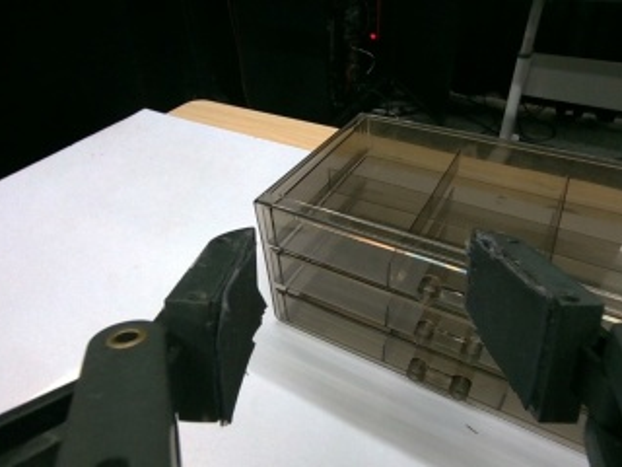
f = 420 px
In the actual world, the surface at <348, 290> is how far from the surface at <411, 409>? 3.1 in
In the actual world, the surface at <292, 123> is how far from the surface at <119, 125>? 9.1 in
In the actual world, the surface at <319, 164> is how far from the surface at <391, 359>? 5.1 in
I want to know how far the surface at <319, 164> is from the camera. 10.7 in
Which is closer to where the photo was taken from, the surface at <611, 104> or the surface at <411, 409>? The surface at <411, 409>
